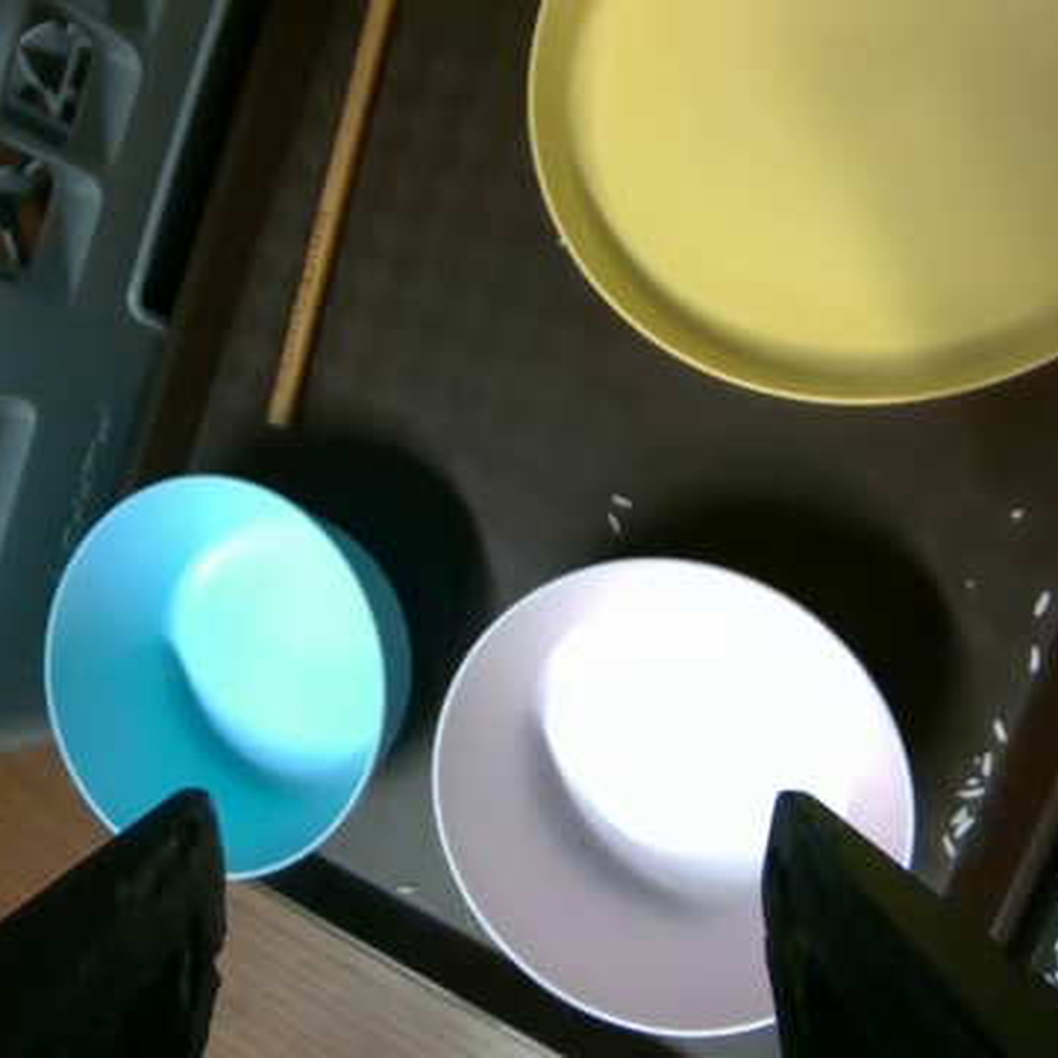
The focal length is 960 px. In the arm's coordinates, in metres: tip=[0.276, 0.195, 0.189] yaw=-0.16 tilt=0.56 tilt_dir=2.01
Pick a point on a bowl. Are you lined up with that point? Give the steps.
Bowl: at (656, 700)
Where the gripper would land: (701, 665)
Offset right in the image ≈ -0.013 m
Offset up in the image ≈ -0.010 m
Image right, in the arm's axes = (cos(yaw), sin(yaw)) = (cos(-0.16), sin(-0.16)) = (0.987, -0.159)
Image up, in the arm's axes = (-sin(yaw), cos(yaw)) = (0.159, 0.987)
Move = offset right × image right + offset up × image up = -0.013 × (0.987, -0.159) + (-0.010) × (0.159, 0.987) = (-0.014, -0.008) m
New position = tip + move = (0.276, 0.195) + (-0.014, -0.008) = (0.262, 0.187) m
Length of the move = √((-0.014)² + (-0.008)²) = 0.016 m
Lined up (within 0.02 m)? 0.016 < 0.02, so yes
